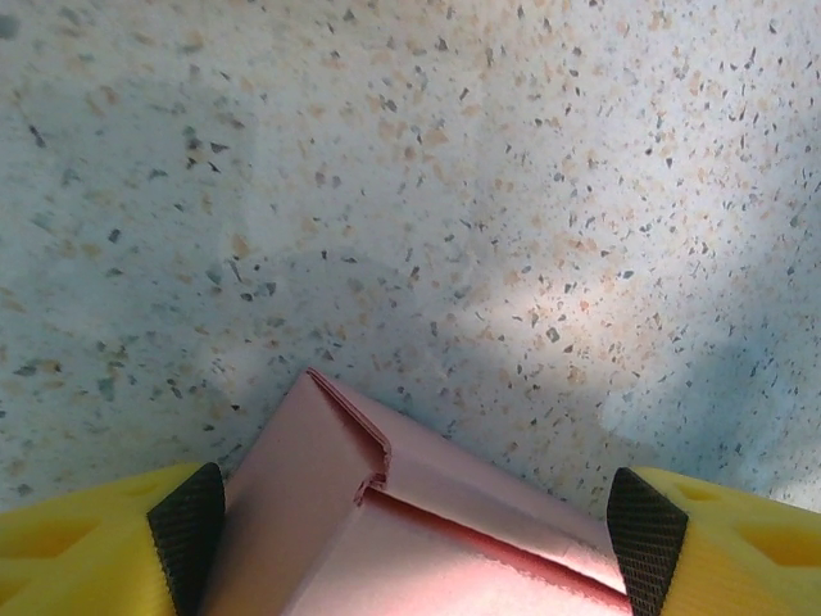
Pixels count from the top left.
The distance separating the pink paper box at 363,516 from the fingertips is 2.2 cm.
